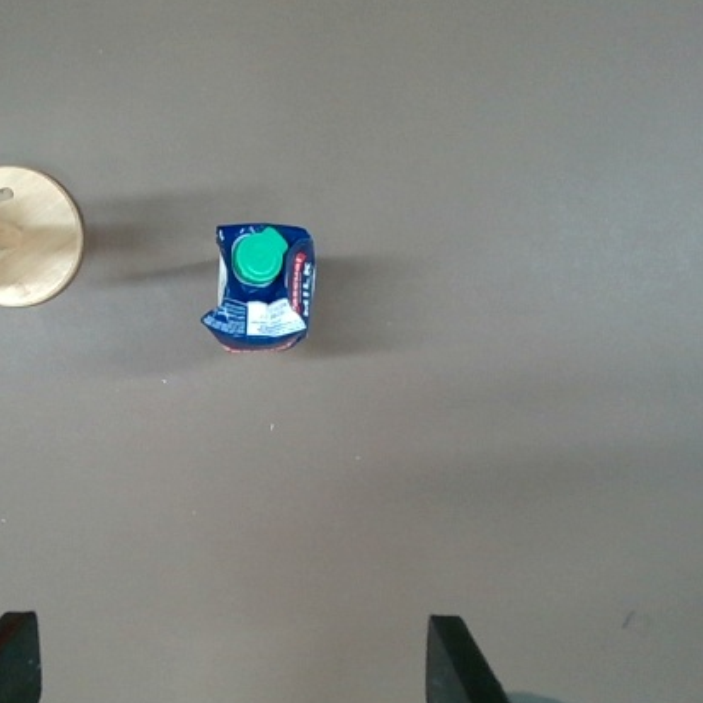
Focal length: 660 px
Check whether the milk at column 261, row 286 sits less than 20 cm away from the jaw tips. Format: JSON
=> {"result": false}
